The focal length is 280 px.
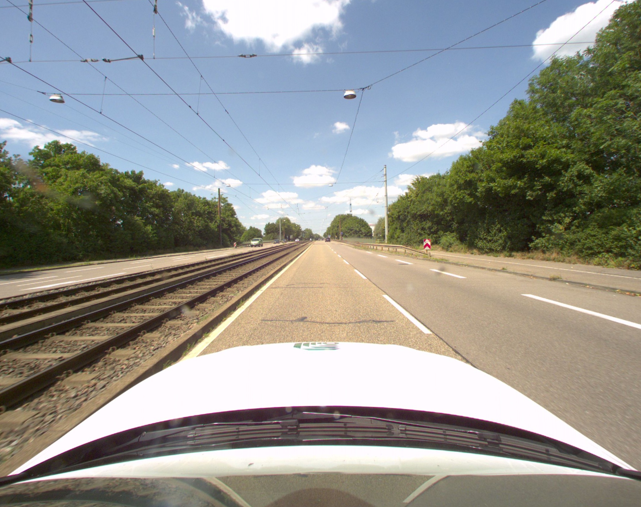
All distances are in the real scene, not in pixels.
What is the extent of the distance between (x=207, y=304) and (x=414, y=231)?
27.7 meters

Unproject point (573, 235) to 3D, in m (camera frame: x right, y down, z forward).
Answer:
(11.64, -0.85, 13.19)

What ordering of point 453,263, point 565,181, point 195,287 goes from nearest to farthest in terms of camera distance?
point 195,287, point 565,181, point 453,263

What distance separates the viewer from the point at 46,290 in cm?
844

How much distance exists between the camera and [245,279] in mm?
10356

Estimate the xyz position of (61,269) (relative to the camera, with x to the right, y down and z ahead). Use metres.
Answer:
(-18.03, 1.07, 18.87)

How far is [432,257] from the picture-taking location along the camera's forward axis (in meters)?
18.8

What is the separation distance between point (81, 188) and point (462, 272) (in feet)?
108

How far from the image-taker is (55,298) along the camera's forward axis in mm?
7536

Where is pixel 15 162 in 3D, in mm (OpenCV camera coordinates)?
(-27564, -8062, 23800)

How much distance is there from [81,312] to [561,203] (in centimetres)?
2076

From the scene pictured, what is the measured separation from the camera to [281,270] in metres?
13.0

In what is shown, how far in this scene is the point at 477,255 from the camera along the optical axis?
18.8 meters

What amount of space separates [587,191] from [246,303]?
16.4 m

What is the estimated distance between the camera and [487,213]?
65.9 feet

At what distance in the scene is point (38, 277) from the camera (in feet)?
44.9

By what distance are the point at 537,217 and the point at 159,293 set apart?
18.2 metres

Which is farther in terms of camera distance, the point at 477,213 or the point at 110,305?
the point at 477,213

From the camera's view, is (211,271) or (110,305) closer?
(110,305)

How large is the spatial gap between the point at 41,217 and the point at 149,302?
29972 mm

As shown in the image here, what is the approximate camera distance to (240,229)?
63084 mm

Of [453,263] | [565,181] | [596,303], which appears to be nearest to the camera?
[596,303]
